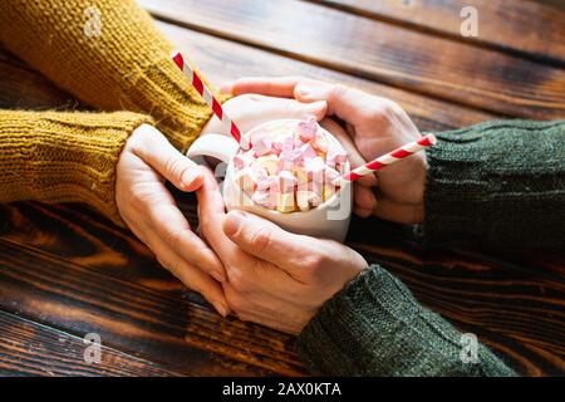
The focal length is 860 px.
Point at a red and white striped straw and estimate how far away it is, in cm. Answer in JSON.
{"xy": [387, 160], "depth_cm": 58.7}
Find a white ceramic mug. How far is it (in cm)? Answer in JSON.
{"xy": [289, 221], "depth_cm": 61.0}
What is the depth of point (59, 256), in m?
0.69
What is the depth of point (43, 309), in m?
0.68
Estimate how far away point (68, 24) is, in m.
0.71
